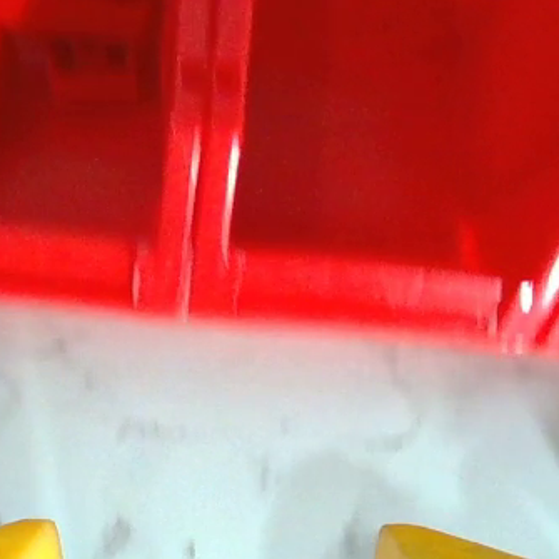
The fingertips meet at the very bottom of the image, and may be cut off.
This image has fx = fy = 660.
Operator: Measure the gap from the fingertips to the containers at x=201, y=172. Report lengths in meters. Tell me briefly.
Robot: About 0.118 m straight-line.
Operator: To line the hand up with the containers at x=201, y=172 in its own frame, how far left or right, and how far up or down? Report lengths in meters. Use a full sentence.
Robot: The gripper should go 0.006 m to the left and 0.027 m up.
